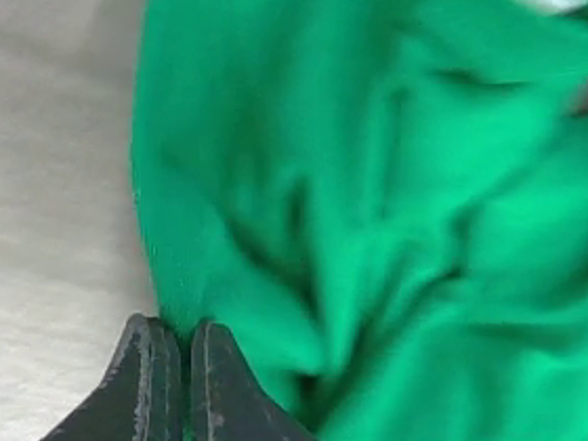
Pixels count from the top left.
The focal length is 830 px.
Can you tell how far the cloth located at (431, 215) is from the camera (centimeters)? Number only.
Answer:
27.3
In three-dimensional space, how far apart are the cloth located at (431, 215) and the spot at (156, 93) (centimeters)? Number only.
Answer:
9.6
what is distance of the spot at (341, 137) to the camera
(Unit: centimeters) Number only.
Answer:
26.1
